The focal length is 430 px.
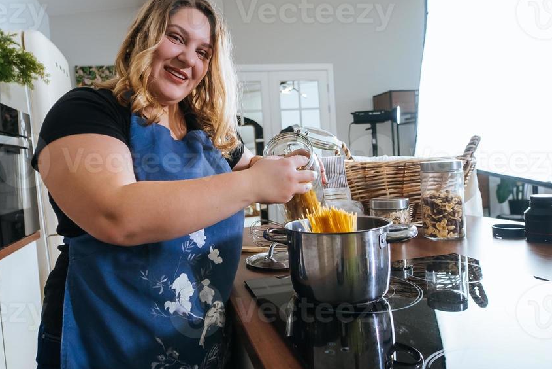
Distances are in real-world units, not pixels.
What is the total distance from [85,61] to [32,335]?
3.65 meters

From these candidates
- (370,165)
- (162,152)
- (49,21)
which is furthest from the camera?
(49,21)

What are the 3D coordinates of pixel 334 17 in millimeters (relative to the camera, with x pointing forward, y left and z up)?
(5857, -769, 2234)

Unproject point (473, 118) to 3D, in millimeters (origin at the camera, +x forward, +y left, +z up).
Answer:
(3534, -1538, 524)

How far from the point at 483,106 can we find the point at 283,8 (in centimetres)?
316

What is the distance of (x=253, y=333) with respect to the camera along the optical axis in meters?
0.64

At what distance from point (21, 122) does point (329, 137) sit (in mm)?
1569

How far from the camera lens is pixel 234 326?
30.9 inches

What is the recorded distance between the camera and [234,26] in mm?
5434

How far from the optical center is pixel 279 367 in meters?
0.52

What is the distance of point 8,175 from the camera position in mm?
1746

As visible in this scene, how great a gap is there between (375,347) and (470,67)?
3478 mm

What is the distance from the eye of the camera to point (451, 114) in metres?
3.65

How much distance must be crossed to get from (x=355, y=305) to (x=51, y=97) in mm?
2799

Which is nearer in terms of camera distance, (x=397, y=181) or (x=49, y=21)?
(x=397, y=181)

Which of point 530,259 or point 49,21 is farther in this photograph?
point 49,21

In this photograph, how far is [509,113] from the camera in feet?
10.8

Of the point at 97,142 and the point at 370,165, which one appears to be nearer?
the point at 97,142

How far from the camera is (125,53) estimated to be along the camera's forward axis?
90 centimetres

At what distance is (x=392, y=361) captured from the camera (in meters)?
0.50

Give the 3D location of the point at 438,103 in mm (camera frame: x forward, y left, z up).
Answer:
(3749, -1352, 680)

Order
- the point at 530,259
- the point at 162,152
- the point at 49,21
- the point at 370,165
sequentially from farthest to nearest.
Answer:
the point at 49,21
the point at 370,165
the point at 530,259
the point at 162,152

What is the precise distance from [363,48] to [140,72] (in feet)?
18.4
